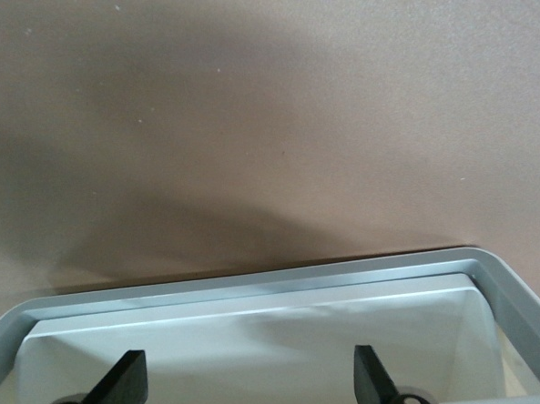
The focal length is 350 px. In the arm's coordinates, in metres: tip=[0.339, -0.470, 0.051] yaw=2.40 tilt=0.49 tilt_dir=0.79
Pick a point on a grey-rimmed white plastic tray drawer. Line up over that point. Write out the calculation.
Grey-rimmed white plastic tray drawer: pixel (254, 296)
Where the gripper would land: (258, 287)
Gap right in the picture ≈ -0.002 m
Gap up in the picture ≈ -0.006 m
Picture right, in the arm's axes = (cos(yaw), sin(yaw)) = (cos(2.40), sin(2.40)) = (-0.737, 0.675)
Picture up, in the arm's axes = (-sin(yaw), cos(yaw)) = (-0.675, -0.737)
Move = gap right · picture right + gap up · picture up = -0.002 · (-0.737, 0.675) + (-0.006) · (-0.675, -0.737) = (0.006, 0.003) m
Target = tip + move = (0.339, -0.470) + (0.006, 0.003) = (0.345, -0.467) m
Length of the move = √(0.006² + 0.003²) = 0.007 m
Lined up already (within 0.02 m)? 0.007 < 0.02, so yes
